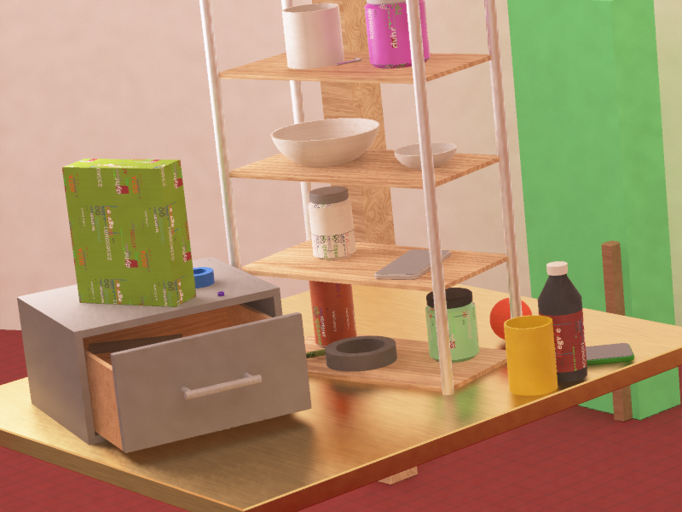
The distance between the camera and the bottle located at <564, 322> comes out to 3.36 meters.
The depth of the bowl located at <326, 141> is 3.45 meters.
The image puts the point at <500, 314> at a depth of 3.58 meters.
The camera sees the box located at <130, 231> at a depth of 3.36 meters.
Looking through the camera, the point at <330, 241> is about 3.55 meters away.
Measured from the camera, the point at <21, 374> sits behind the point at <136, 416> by 3.03 meters.
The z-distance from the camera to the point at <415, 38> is 3.25 meters.
